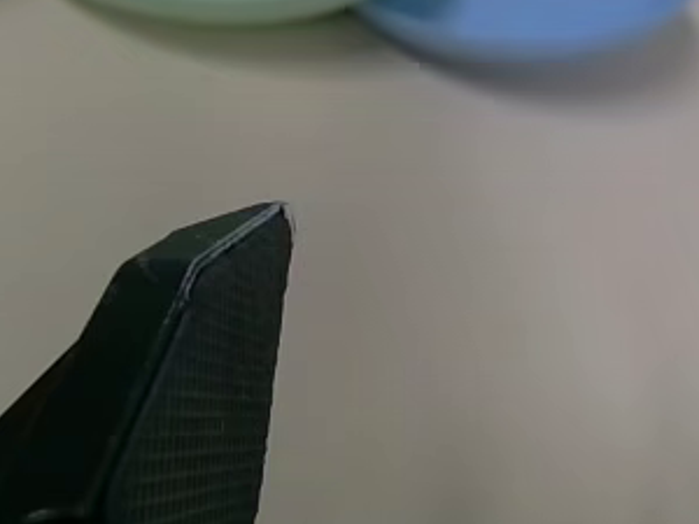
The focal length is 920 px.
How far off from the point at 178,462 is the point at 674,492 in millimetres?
237

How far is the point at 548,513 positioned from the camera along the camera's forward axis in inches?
10.25

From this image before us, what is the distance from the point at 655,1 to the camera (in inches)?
17.45

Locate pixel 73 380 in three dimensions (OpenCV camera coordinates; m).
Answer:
(-0.019, 0.008, 0.069)

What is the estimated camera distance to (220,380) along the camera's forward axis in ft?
0.260

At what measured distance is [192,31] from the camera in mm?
370

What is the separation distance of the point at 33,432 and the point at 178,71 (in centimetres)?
30.1

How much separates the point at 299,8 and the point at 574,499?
22.2cm

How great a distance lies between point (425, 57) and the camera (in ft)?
1.293

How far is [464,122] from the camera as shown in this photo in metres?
0.371

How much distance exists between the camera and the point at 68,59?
1.126ft

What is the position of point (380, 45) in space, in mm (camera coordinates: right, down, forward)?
(14, -93, 392)

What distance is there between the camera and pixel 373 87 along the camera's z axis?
0.373 m

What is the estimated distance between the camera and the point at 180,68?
0.354 metres

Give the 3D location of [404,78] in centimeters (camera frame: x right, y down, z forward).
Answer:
(2.3, -7.7, 38.1)
